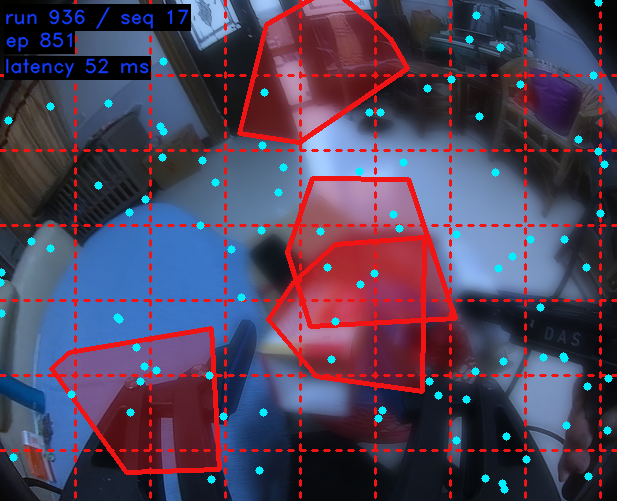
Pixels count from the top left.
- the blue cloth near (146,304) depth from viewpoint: 256 mm
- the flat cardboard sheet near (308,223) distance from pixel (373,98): 2140 mm
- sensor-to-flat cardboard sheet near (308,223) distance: 491 mm
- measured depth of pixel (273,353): 99 mm
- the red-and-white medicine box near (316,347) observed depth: 99 mm
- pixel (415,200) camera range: 1010 mm
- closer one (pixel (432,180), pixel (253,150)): pixel (432,180)
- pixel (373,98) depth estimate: 1831 mm
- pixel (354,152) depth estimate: 1345 mm
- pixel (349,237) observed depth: 292 mm
